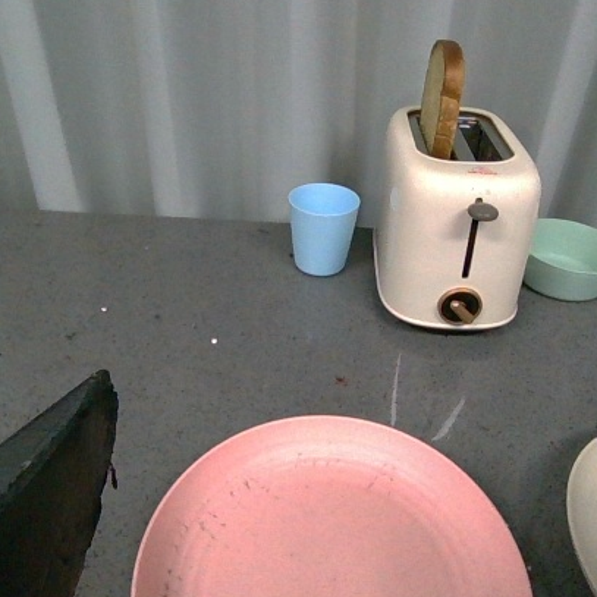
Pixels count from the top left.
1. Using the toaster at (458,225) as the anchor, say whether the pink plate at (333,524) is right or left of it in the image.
left
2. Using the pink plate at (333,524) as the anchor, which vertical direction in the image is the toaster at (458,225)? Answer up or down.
up
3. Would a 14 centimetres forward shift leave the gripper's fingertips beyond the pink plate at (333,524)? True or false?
false
